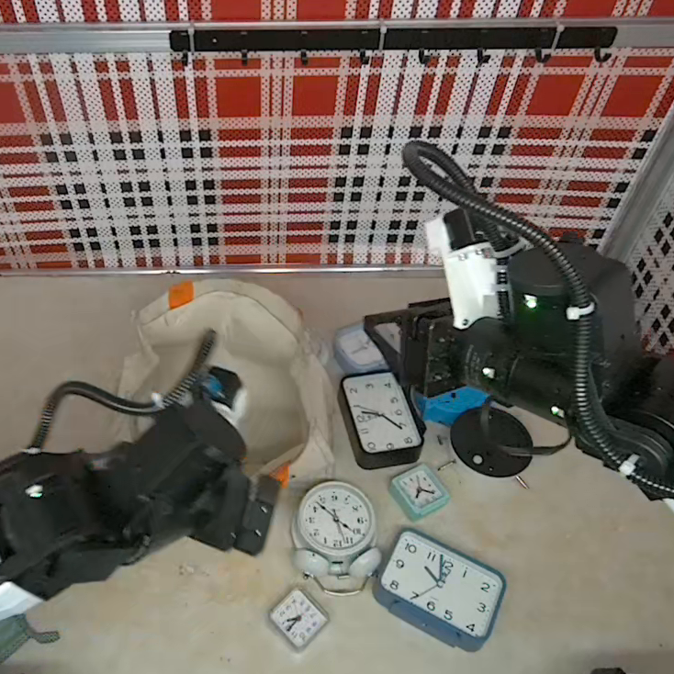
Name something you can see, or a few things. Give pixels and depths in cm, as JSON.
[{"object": "mint green small clock", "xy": [420, 491], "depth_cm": 93.2}]
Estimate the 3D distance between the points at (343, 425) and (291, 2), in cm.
60.3
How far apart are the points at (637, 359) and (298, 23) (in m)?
0.671
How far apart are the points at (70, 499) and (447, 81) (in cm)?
84.4
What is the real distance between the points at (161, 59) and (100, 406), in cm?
66.4
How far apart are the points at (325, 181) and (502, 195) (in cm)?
31.0
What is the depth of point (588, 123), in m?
1.042
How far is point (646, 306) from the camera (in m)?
1.145
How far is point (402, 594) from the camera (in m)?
0.836
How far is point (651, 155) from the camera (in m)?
1.073
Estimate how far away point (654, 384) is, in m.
0.419
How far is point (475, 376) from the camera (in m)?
0.511
